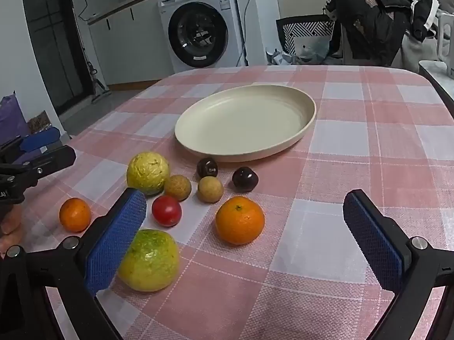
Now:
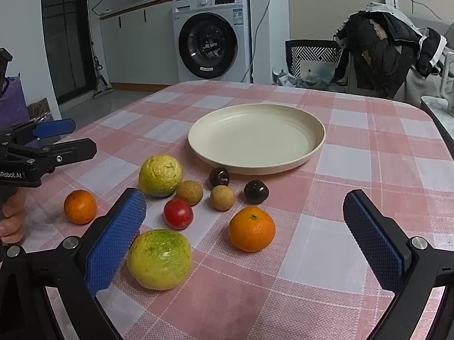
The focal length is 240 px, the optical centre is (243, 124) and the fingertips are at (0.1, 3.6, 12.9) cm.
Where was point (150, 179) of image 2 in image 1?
[136, 178]
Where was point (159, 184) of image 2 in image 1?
[146, 182]
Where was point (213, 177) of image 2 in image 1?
[201, 169]
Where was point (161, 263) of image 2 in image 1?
[144, 265]
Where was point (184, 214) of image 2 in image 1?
[171, 210]
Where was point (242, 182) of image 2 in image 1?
[231, 170]
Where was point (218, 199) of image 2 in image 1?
[205, 191]
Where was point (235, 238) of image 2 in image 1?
[222, 231]
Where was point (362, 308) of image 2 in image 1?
[364, 299]
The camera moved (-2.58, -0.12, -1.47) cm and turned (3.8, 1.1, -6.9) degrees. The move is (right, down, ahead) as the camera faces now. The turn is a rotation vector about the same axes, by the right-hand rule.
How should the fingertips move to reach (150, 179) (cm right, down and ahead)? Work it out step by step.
Same point in image 1: (136, 178)
Lens distortion: too large to triangulate
Depth ≈ 25.2 cm
Right of the camera ≈ -10.6 cm
Down from the camera ≈ 6.2 cm
From the fingertips = (right, down, depth) − fingertips = (-10.6, 6.2, 25.2) − (0.1, 3.6, 12.9) = (-10.7, 2.6, 12.3) cm
Would the fingertips close on that exact spot? no
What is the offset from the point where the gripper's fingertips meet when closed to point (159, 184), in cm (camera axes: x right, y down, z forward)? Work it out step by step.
Same point in image 1: (146, 182)
Lens distortion: too large to triangulate
Depth ≈ 25.4 cm
Right of the camera ≈ -9.6 cm
Down from the camera ≈ 6.8 cm
From the fingertips = (right, down, depth) − fingertips = (-9.6, 6.8, 25.4) − (0.1, 3.6, 12.9) = (-9.7, 3.2, 12.5) cm
Would the fingertips close on that exact spot? no
